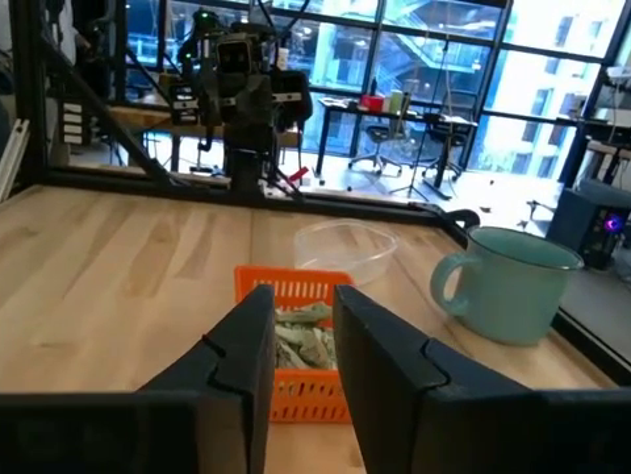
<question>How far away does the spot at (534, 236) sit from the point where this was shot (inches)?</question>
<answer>The spot at (534, 236) sits about 20.0 in away.</answer>
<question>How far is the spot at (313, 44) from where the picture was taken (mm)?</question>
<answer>Depth: 4092 mm.</answer>
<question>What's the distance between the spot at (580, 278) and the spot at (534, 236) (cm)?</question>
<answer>Looks like 310.6 cm.</answer>
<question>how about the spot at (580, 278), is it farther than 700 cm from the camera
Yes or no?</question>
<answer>No</answer>
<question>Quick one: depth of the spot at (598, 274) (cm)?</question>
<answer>Somewhere near 330.9 cm.</answer>
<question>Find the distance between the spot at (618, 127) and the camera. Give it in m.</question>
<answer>I'd estimate 3.719 m.</answer>
